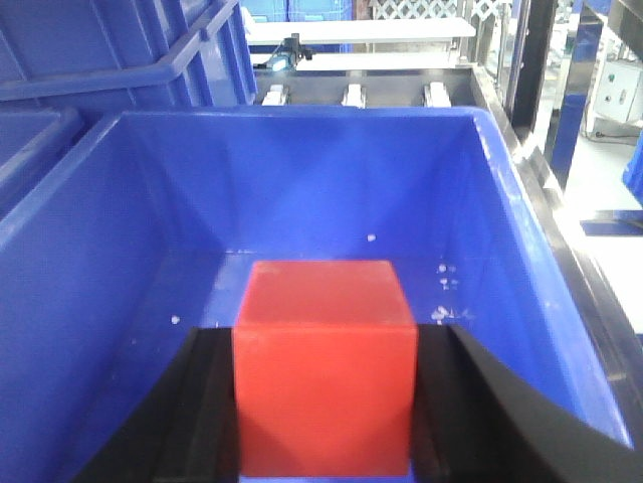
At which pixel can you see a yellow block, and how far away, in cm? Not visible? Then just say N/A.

N/A

Looking at this photo, what's the depth of the red block? Give it in cm. Tell me briefly. Not visible? Then just say N/A.

The camera is 9.7 cm from the red block.

